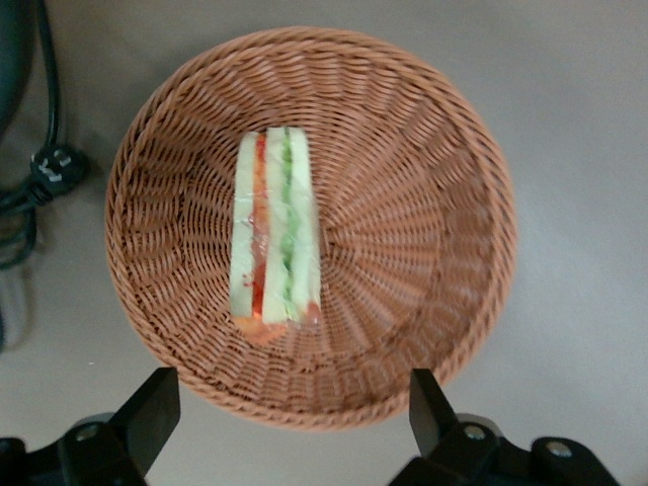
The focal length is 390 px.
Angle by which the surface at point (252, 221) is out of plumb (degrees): 44°
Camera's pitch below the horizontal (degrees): 77°
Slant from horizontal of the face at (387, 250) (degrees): 2°
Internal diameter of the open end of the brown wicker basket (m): 0.271 metres
